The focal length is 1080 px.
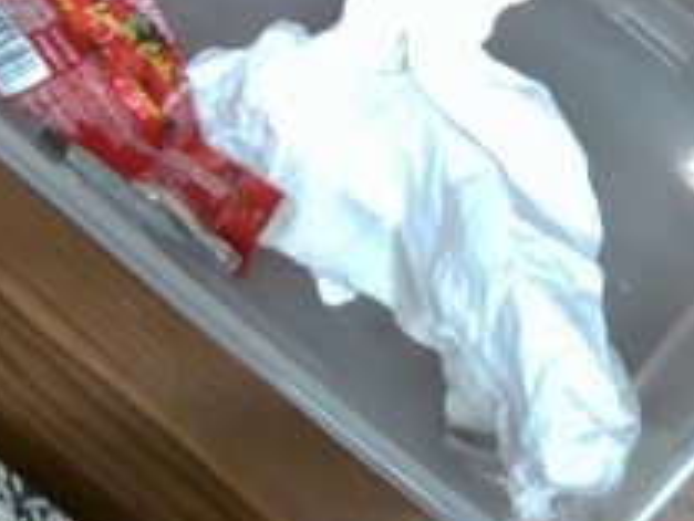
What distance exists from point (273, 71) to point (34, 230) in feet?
0.33

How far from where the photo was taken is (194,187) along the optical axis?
0.35 m

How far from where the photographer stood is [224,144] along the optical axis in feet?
1.16

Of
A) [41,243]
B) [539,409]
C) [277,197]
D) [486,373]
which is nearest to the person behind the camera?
[539,409]

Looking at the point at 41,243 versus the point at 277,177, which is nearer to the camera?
the point at 277,177

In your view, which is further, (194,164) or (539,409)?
(194,164)

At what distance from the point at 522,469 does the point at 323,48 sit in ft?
0.50

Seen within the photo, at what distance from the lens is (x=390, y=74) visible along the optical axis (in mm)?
345

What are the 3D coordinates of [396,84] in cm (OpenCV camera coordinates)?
(1.6, -5.4, 34.1)

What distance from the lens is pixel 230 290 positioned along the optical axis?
1.222 feet

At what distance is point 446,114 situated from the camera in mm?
332

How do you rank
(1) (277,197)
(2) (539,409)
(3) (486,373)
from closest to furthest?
(2) (539,409), (3) (486,373), (1) (277,197)

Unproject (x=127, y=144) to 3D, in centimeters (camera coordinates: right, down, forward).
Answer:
(-6.9, -3.6, 36.0)

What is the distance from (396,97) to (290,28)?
0.149 feet

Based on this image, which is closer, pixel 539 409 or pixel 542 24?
pixel 539 409

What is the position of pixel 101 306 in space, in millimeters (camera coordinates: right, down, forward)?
(-82, 17, 377)

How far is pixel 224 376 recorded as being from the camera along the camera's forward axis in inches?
14.62

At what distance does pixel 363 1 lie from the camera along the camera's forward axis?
366mm

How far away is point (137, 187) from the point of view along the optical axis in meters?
0.36

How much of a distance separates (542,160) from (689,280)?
88 millimetres

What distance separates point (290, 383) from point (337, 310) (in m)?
0.07

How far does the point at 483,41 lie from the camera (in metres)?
0.37

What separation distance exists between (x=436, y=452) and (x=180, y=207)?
0.12m
